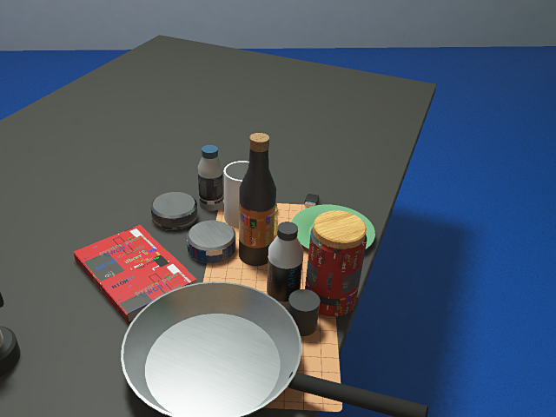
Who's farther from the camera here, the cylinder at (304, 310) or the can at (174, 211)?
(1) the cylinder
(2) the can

2

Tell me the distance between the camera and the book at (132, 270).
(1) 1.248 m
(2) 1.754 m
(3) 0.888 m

3

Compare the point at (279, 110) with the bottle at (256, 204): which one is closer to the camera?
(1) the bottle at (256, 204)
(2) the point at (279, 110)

1

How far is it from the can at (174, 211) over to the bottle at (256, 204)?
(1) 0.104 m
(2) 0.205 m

2

